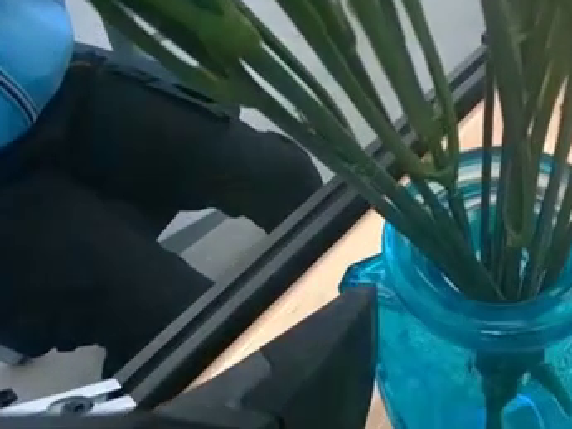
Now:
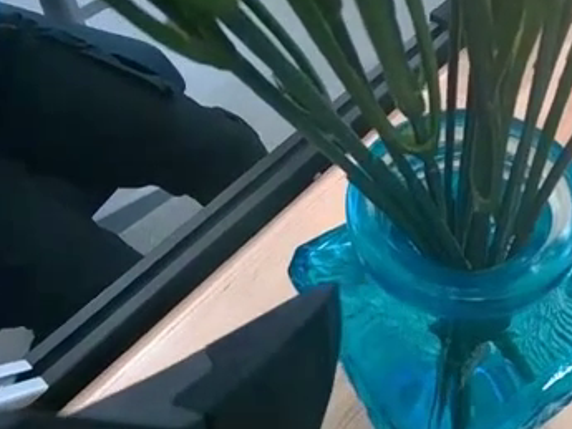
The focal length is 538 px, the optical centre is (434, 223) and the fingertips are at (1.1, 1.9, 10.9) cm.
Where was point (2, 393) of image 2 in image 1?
[98, 410]
